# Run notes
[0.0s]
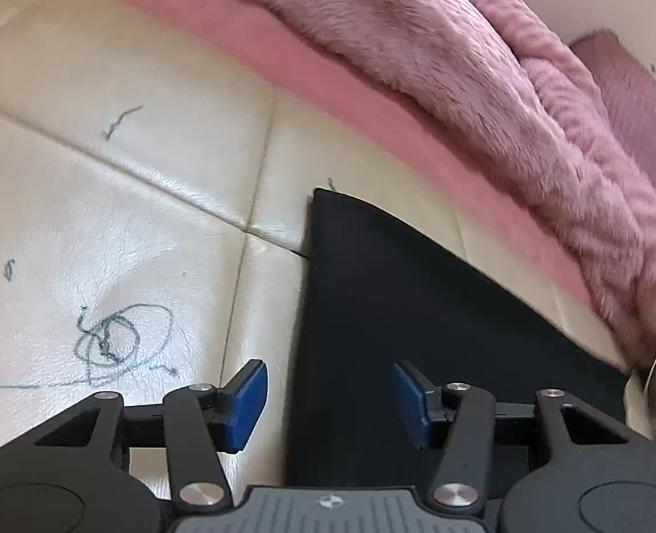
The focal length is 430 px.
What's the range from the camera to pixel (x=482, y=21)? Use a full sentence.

The estimated depth of pixel (x=482, y=21) from the camera is 109 cm.

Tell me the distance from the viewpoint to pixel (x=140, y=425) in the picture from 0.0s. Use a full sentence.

The depth of pixel (x=140, y=425) in the picture from 0.0s is 9 cm.

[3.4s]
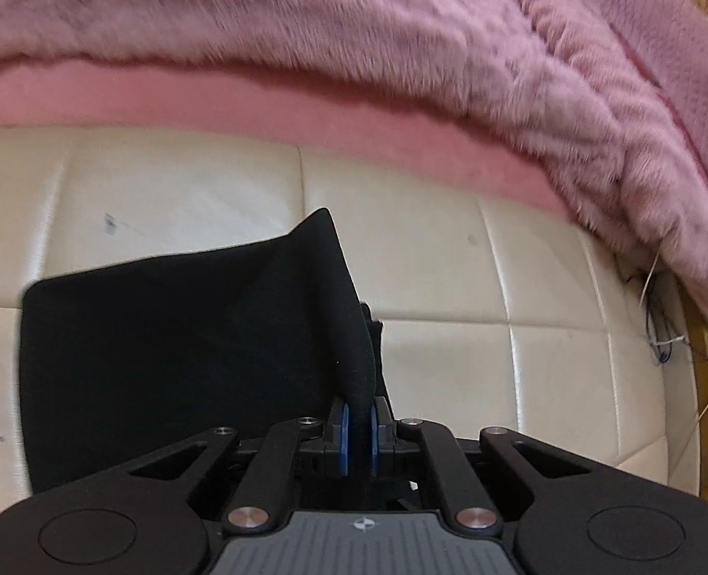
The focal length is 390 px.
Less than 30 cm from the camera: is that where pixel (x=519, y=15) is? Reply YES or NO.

NO

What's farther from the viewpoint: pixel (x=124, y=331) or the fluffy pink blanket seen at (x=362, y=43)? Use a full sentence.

Looking at pixel (x=124, y=331) and the fluffy pink blanket seen at (x=362, y=43), the one further back is the fluffy pink blanket seen at (x=362, y=43).

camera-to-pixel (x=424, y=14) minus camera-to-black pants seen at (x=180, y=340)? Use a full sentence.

From the camera, pixel (x=424, y=14) is more distant than the black pants seen at (x=180, y=340) by 12 cm.

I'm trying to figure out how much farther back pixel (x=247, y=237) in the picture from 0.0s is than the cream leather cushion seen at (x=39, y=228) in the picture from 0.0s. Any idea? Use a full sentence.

Taking the cream leather cushion seen at (x=39, y=228) in the picture from 0.0s as the reference, pixel (x=247, y=237) in the picture from 0.0s is farther away by 7 cm.

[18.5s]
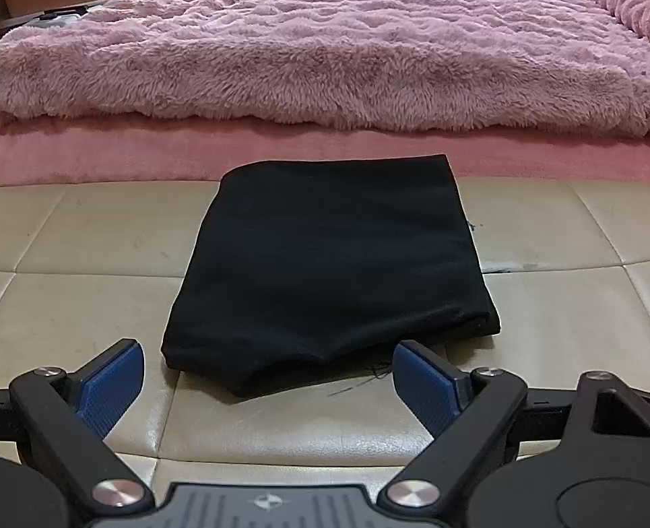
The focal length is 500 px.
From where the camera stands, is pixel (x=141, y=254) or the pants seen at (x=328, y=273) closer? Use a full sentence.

Out of pixel (x=141, y=254) and the pants seen at (x=328, y=273), closest to the camera is the pants seen at (x=328, y=273).

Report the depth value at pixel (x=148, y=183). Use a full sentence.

By my estimate, pixel (x=148, y=183) is 53 cm from the camera.

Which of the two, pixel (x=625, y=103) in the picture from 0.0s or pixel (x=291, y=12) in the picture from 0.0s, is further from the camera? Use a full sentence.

Depth comparison of pixel (x=625, y=103) in the picture from 0.0s and pixel (x=291, y=12) in the picture from 0.0s: the farther is pixel (x=625, y=103) in the picture from 0.0s.

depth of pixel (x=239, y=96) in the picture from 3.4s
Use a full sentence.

The picture puts pixel (x=239, y=96) in the picture from 3.4s at a depth of 30 cm.

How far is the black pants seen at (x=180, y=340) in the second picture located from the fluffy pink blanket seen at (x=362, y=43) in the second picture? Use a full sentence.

The real-world distance between the black pants seen at (x=180, y=340) in the second picture and the fluffy pink blanket seen at (x=362, y=43) in the second picture is approximately 29 cm.

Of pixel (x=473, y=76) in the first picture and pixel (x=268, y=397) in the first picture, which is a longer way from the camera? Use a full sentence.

Between pixel (x=473, y=76) in the first picture and pixel (x=268, y=397) in the first picture, the object deeper in the scene is pixel (x=473, y=76) in the first picture.

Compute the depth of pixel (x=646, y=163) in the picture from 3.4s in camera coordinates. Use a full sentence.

The depth of pixel (x=646, y=163) in the picture from 3.4s is 38 cm.

